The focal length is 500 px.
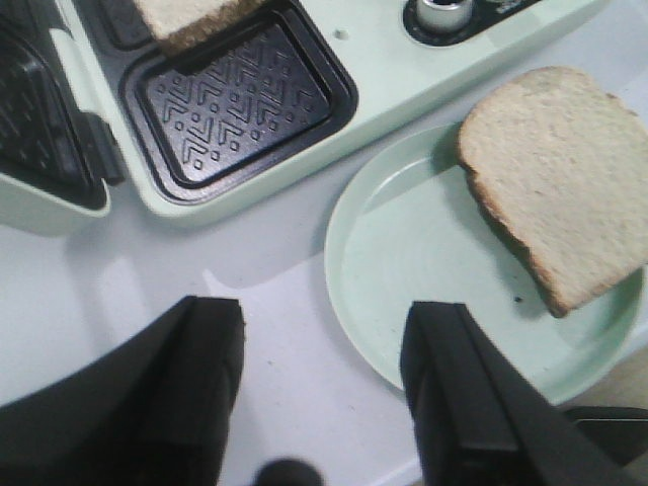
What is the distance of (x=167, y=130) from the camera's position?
1.052 ft

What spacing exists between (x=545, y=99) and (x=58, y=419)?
0.315 m

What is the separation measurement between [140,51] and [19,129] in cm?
13.9

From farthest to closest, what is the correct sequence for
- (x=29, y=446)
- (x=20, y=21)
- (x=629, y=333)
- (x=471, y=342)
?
(x=20, y=21) → (x=629, y=333) → (x=471, y=342) → (x=29, y=446)

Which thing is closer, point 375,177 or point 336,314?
point 336,314

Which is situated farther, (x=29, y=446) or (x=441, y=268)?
(x=441, y=268)

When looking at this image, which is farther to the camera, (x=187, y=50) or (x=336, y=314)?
(x=187, y=50)

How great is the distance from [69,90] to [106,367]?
27.5cm

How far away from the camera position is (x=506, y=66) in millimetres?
329

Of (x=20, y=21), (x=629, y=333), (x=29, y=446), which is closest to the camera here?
(x=29, y=446)

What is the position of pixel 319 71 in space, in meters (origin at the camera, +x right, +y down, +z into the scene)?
(-0.003, -0.095, 0.316)

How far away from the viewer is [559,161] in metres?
0.299

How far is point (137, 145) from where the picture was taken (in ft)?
1.035

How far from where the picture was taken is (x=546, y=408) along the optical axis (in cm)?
7.8

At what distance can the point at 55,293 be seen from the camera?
1.147ft

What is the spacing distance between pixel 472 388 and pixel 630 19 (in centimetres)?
39.1

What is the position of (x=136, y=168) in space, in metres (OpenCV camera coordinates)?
(-0.116, -0.032, 0.308)

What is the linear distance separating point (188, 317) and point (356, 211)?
23.4cm

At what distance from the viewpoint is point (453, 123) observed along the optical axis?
13.09 inches

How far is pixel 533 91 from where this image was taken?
313 millimetres

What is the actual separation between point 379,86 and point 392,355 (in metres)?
0.165

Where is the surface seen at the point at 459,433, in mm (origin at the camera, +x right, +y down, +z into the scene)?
(20, 32, 74)

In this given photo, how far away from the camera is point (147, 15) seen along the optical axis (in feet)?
1.094
